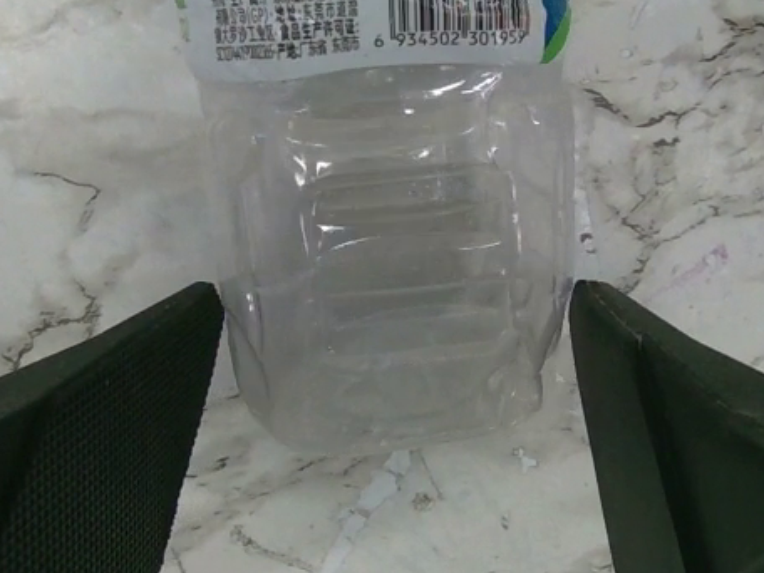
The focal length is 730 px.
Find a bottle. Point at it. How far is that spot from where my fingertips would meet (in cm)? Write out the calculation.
Where the fingertips would meet: pixel (392, 297), depth ≈ 14.9 cm
Bottle: pixel (419, 232), depth ≈ 15.3 cm
Forward = object depth - fingertip depth = 15.3 - 14.9 = 0.4 cm
Right of the fingertips ≈ 0.5 cm
Down from the fingertips ≈ -1.3 cm
Distance = √(forward² + right² + down²) = √(0.4² + 0.5² + (-1.3)²) = 1.4 cm
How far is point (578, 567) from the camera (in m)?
0.21
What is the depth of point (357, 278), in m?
0.15
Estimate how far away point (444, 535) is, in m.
0.20
